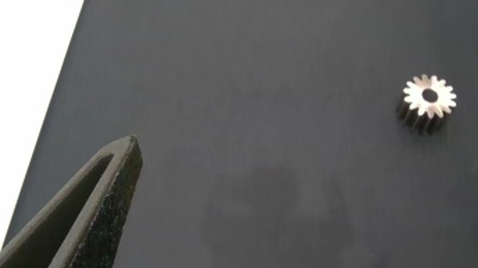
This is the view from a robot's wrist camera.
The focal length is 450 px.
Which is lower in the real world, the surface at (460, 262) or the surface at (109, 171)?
The surface at (460, 262).

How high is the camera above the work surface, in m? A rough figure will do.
Approx. 0.38 m.

